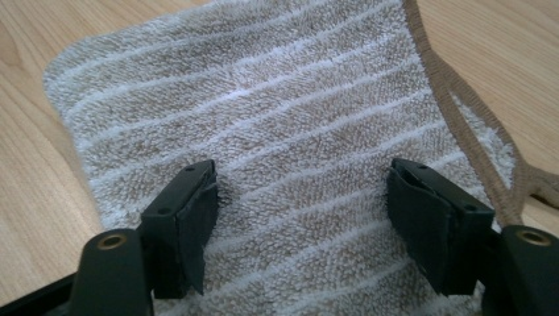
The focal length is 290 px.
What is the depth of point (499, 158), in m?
0.116
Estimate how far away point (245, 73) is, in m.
0.138
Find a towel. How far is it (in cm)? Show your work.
Location: (264, 99)
Edge pixels: (81, 157), (520, 157)
Size in the image = 520 - 81 = 439 px
Actual size ≈ 18.2 cm
Depth = focal length × actual size / size in the image = 290 × 18.2 / 439 = 12.0 cm
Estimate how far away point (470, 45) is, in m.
0.159
